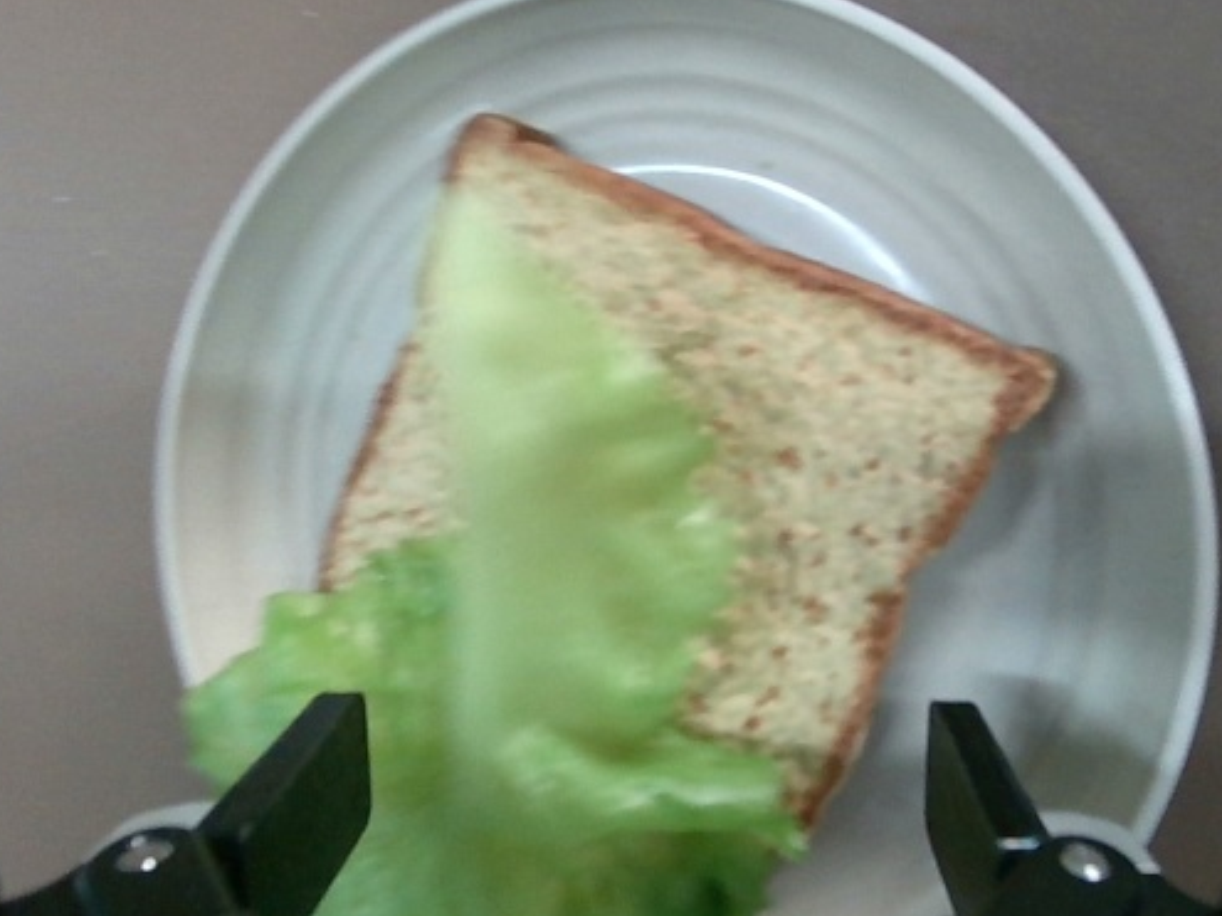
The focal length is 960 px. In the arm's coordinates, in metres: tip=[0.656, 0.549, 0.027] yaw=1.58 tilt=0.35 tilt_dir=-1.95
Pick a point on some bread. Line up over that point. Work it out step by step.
Bread: at (857, 408)
Where the gripper would land: (656, 722)
Gap right in the picture: about 0.033 m
Gap up in the picture: about 0.054 m
Picture right, in the arm's axes = (cos(yaw), sin(yaw)) = (cos(1.58), sin(1.58)) = (-0.009, 1.000)
Picture up, in the arm's axes = (-sin(yaw), cos(yaw)) = (-1.000, -0.009)
Move = gap right * picture right + gap up * picture up = 0.033 * (-0.009, 1.000) + 0.054 * (-1.000, -0.009) = (-0.054, 0.033) m
New position = tip + move = (0.656, 0.549) + (-0.054, 0.033) = (0.602, 0.582) m
Distance to move = sqrt((-0.054)^2 + 0.033^2) = 0.063 m
Lined up to begin with (within 0.02 m)? 0.063 >= 0.02, so no
